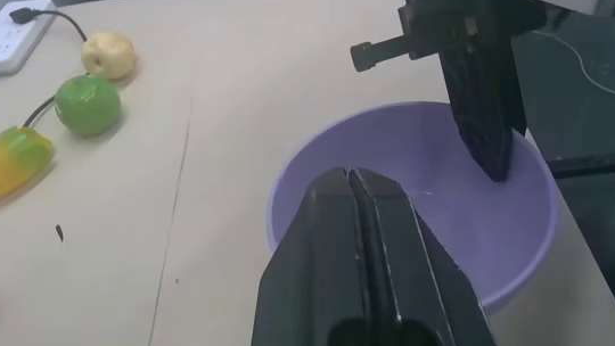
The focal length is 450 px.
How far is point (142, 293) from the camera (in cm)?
37.4
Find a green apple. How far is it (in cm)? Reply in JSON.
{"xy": [85, 100], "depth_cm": 49.6}
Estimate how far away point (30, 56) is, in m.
0.693
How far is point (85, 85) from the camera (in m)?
0.505
